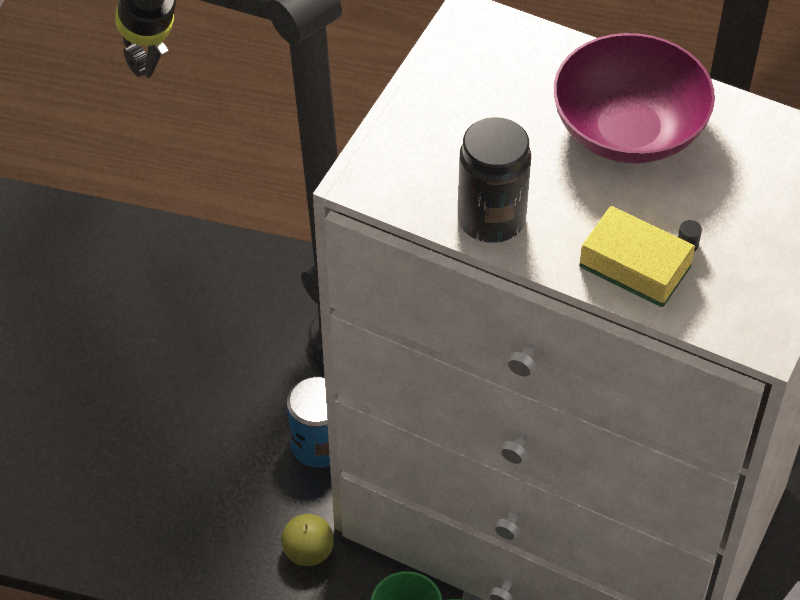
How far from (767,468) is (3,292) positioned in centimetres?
116.0

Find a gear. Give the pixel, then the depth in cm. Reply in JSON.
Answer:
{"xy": [135, 59], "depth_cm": 251.5}

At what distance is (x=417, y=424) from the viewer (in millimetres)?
2050

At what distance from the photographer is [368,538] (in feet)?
7.615

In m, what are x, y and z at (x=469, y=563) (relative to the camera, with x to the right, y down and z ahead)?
(0.083, 0.315, 2.243)

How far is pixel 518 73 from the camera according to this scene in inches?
75.73

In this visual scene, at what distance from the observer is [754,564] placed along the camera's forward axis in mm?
2342

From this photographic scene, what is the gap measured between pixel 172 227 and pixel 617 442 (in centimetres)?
97.2

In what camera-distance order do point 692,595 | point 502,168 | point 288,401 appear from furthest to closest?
1. point 288,401
2. point 692,595
3. point 502,168

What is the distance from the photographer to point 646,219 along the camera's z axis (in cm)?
181.2

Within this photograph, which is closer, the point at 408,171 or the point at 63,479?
the point at 408,171

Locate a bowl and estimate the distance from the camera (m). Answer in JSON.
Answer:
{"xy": [633, 97], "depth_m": 1.898}

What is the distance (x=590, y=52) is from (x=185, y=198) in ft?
6.042

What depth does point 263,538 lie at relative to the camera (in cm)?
236.5

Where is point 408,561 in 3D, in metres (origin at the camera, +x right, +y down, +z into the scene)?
(0.010, 0.323, 2.317)

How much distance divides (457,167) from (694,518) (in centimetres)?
43.8

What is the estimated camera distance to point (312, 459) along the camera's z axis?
240.5 centimetres

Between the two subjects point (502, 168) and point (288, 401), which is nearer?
point (502, 168)

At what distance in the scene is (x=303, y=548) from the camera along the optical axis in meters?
2.299
